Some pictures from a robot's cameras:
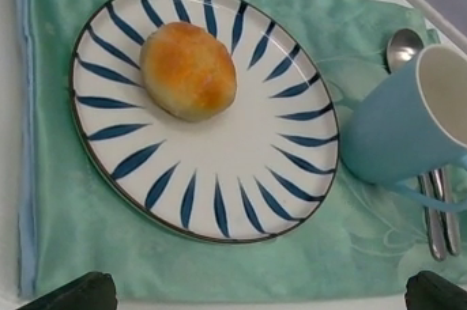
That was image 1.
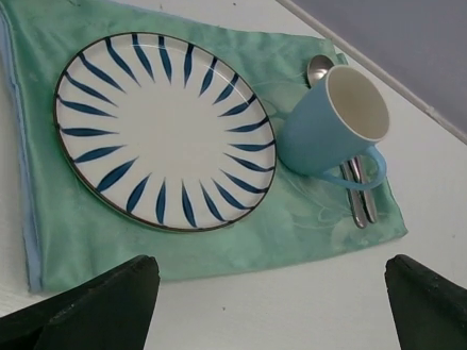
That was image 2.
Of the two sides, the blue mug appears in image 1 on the right.
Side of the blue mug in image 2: right.
